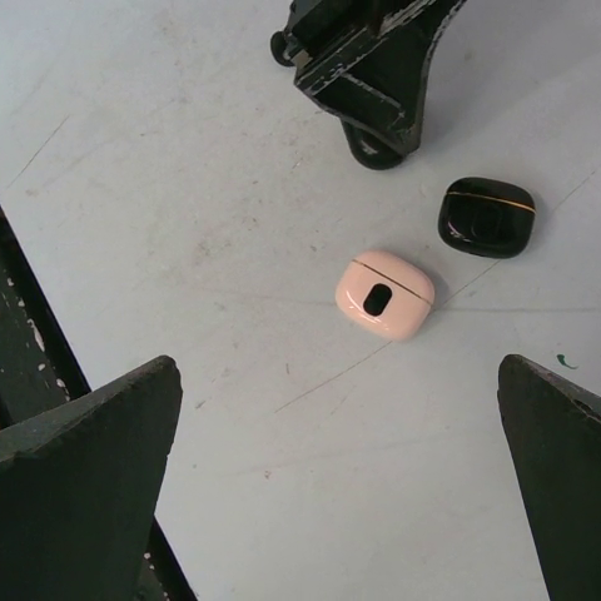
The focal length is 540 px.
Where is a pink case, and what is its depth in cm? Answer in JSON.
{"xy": [383, 297], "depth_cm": 30.1}
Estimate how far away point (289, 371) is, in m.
0.325
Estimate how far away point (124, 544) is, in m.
0.112
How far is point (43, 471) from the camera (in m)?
0.082
